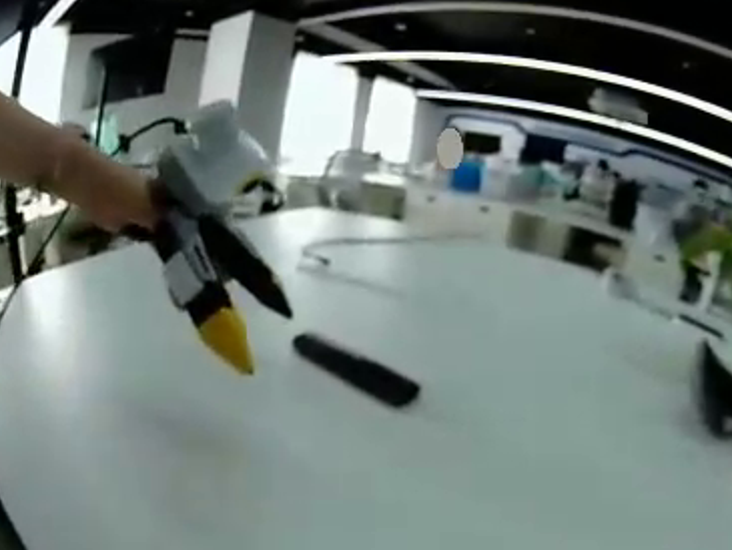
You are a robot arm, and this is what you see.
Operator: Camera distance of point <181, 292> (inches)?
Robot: Estimated at 11.2 in.
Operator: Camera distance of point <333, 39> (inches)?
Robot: Estimated at 169.1 in.
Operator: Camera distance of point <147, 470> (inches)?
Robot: Estimated at 10.0 in.
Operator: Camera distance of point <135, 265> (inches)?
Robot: Estimated at 28.7 in.
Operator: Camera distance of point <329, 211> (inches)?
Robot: Estimated at 54.8 in.
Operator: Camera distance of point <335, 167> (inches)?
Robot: Estimated at 122.0 in.
